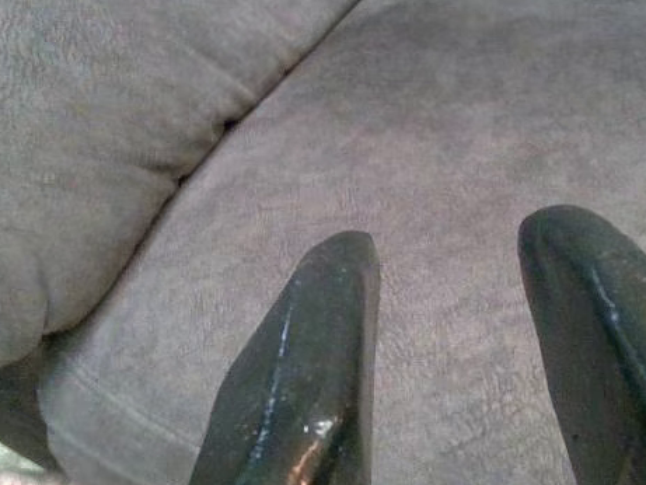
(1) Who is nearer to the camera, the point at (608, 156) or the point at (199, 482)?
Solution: the point at (199, 482)
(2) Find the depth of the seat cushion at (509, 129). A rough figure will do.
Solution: 311 millimeters
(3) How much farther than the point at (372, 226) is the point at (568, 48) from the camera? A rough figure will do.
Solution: 77 millimeters
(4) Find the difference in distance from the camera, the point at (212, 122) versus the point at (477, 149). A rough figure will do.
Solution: 64 millimeters
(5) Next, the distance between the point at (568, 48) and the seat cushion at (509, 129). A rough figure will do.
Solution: 101 millimeters
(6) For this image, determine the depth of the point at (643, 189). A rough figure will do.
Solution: 267 millimeters
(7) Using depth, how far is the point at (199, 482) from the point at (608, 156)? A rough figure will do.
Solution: 288 millimeters
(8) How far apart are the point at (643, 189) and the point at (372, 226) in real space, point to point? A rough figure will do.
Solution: 136 millimeters
